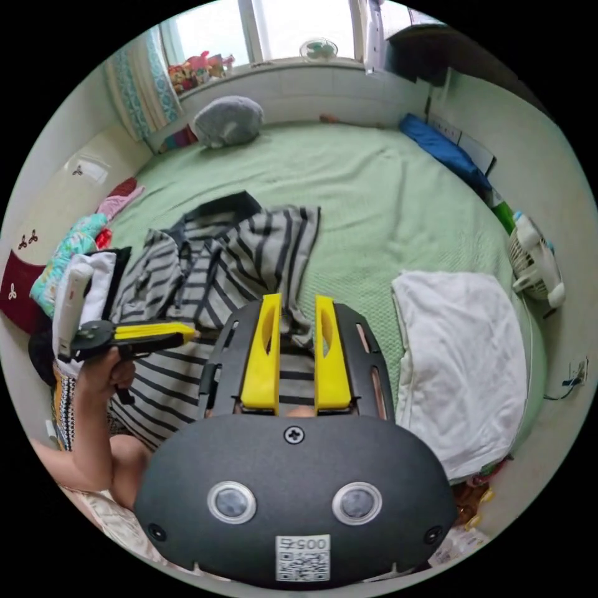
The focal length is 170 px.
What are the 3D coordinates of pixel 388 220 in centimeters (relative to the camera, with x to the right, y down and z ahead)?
(18.2, -17.4, 31.0)

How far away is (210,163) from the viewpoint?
0.555m

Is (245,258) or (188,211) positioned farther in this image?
(188,211)

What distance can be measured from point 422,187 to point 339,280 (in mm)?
433

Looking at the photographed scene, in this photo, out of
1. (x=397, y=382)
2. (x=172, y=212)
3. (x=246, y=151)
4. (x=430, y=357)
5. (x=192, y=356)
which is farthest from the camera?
(x=246, y=151)

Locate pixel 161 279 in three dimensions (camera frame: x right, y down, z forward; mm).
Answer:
(-295, -52, 294)

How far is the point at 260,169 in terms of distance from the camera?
0.465 metres

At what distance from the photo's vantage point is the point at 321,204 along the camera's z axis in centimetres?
33.8

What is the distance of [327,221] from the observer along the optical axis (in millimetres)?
311

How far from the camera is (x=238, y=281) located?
283 mm

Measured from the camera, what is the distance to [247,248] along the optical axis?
28.7cm

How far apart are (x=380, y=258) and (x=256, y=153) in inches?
26.50

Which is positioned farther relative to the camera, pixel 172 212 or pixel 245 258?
pixel 172 212

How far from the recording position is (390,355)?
22.1 cm

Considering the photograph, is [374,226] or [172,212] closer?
[374,226]

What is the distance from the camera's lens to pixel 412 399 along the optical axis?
0.189 m

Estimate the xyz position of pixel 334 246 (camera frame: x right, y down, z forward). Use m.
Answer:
(0.058, -0.099, 0.286)

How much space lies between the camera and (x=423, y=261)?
0.276 meters

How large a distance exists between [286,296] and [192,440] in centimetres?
21.1

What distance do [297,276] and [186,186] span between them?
0.627 metres

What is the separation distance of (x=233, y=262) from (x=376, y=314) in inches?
10.26

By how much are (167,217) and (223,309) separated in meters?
0.423

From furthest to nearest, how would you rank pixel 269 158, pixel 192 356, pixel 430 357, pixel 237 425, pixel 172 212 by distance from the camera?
1. pixel 269 158
2. pixel 172 212
3. pixel 192 356
4. pixel 430 357
5. pixel 237 425
